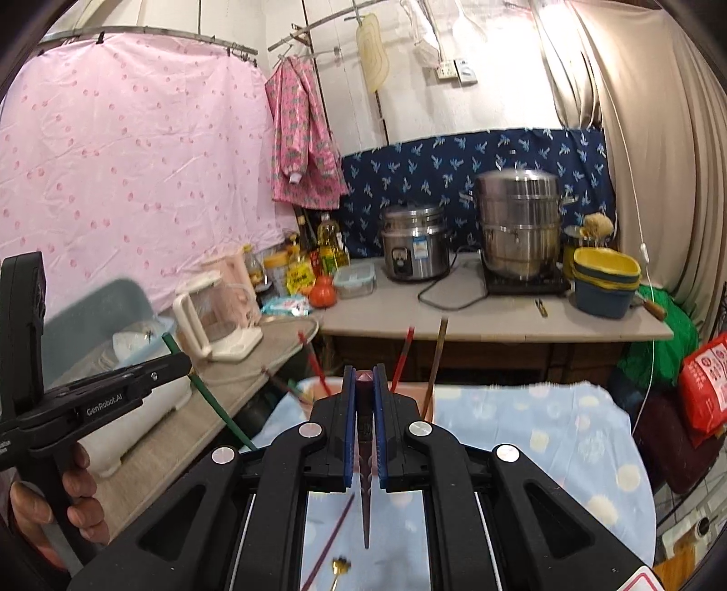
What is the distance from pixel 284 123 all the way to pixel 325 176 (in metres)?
0.299

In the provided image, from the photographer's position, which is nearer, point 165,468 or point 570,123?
point 165,468

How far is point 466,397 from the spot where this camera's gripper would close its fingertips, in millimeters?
442

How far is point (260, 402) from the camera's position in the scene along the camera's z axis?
2.431ft

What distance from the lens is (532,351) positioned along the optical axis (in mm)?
720

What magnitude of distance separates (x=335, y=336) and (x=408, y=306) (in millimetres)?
284

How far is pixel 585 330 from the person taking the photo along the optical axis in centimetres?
54.7

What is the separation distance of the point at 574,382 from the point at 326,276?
94.7 cm

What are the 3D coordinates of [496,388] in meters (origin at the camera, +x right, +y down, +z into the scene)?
(0.267, 0.169, 0.514)

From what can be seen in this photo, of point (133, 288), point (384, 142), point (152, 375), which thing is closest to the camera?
point (152, 375)

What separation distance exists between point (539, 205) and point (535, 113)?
63.0cm

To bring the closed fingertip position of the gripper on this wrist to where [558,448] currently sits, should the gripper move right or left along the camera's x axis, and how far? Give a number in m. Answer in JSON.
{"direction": "right", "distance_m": 0.306}

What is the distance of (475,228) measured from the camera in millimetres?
1111

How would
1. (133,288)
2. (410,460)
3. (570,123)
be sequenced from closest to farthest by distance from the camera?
(410,460), (133,288), (570,123)

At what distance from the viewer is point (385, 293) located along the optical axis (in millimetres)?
963

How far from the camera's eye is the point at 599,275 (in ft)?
1.718

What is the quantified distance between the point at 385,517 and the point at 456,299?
65.1 cm

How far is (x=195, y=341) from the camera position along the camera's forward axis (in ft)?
1.989

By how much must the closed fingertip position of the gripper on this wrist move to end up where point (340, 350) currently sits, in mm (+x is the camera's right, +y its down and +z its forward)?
(-89, 121, 862)

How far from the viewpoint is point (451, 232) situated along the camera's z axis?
3.786 ft

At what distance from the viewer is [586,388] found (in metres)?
0.429

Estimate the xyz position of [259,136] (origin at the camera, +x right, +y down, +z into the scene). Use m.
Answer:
(-0.460, -0.734, 1.000)

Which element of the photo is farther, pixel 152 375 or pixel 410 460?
pixel 152 375

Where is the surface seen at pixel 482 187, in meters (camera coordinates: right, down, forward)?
(0.342, -0.344, 0.723)

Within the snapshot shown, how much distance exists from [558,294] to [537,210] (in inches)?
10.84

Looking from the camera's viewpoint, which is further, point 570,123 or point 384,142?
point 384,142

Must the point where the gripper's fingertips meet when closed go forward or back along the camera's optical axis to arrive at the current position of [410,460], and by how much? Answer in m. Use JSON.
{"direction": "back", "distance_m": 0.063}
